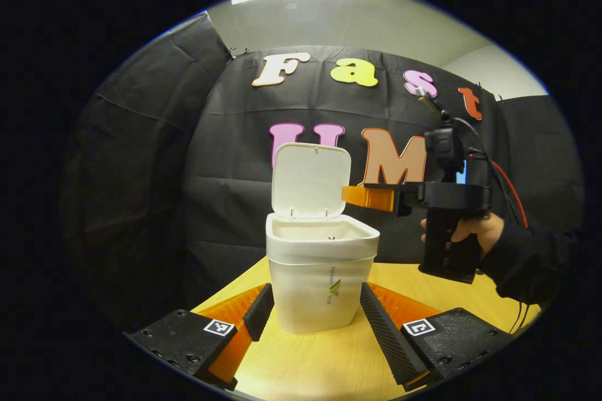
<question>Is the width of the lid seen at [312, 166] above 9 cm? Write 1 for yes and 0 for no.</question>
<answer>1</answer>
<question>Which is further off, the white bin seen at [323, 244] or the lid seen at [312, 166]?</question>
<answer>The lid</answer>
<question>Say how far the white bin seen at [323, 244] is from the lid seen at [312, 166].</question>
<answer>225 mm</answer>
